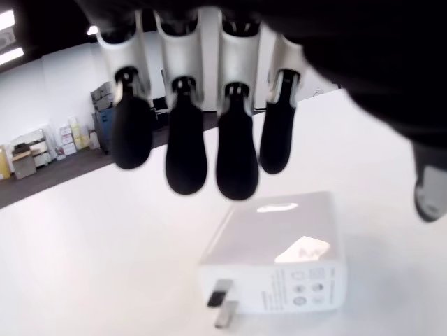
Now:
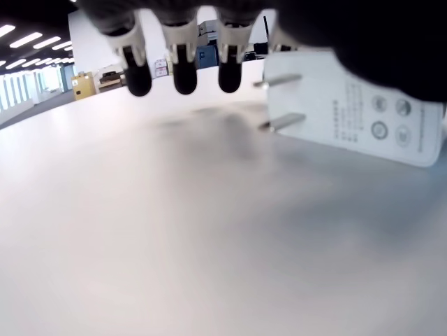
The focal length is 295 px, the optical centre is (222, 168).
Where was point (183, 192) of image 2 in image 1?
out of view
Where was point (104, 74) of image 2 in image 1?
[15, 146]
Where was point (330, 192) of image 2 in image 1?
out of view
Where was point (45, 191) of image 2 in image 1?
out of view
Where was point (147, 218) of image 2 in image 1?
out of view
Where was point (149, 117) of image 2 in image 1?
[122, 266]
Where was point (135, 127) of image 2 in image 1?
[116, 283]
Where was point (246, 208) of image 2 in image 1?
out of view
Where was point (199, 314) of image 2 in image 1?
out of view
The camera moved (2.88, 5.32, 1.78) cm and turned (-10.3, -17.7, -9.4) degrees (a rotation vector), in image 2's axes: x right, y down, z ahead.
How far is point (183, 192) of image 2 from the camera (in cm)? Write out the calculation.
In image 1: out of view, so can't triangulate
Depth by eye ≈ 7.3 cm
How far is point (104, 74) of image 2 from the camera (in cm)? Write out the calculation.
In image 1: (15, 146)
Lens distortion: too large to triangulate
Depth by eye ≈ 518.3 cm
